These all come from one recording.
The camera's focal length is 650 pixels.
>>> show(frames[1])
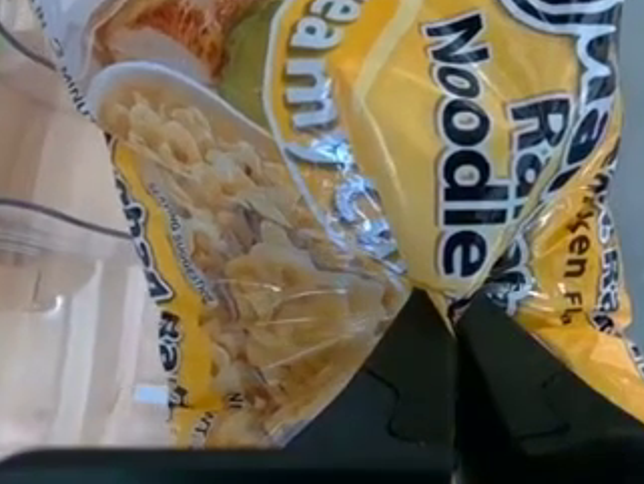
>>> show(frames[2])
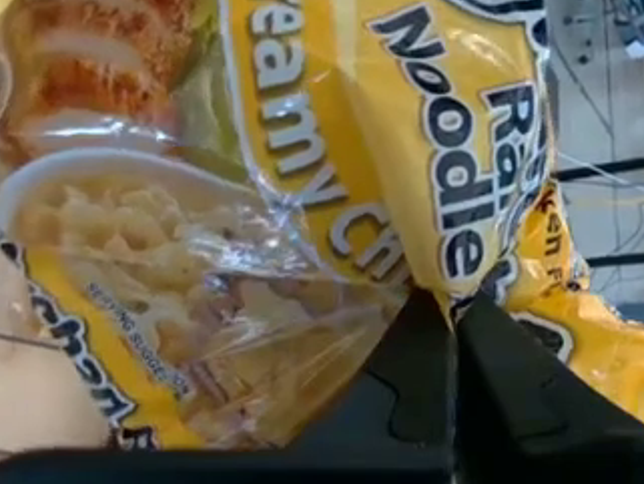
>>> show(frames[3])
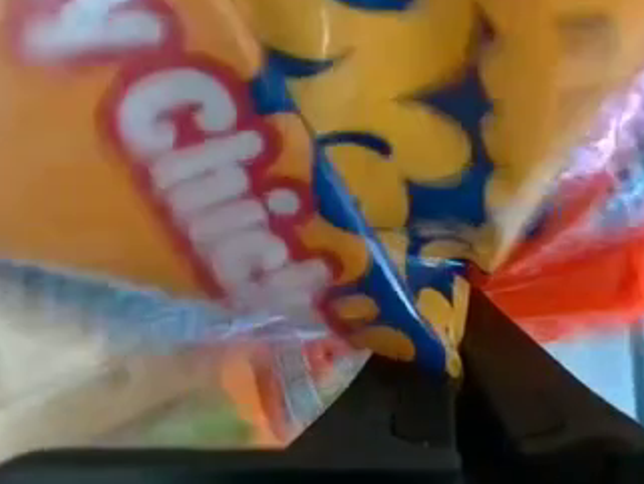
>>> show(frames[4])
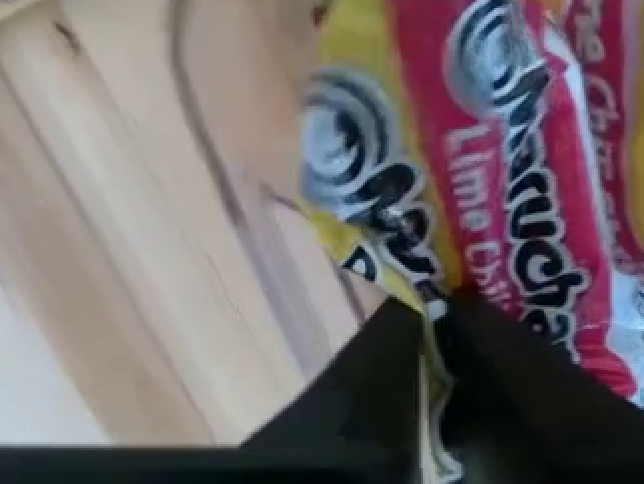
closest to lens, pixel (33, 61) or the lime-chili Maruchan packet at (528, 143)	The lime-chili Maruchan packet at (528, 143).
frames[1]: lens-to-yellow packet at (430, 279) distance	9.9 centimeters.
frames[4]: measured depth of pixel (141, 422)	24.3 centimeters.
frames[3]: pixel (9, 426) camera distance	19.3 centimeters.
